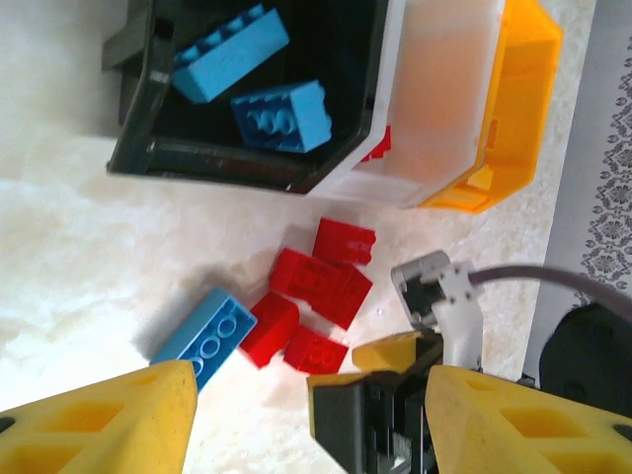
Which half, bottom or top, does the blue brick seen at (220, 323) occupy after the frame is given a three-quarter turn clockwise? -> Bottom.
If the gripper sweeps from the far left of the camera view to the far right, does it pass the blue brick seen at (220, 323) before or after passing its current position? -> Before.
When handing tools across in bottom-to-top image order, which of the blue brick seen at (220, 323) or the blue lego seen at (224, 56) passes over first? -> The blue brick.
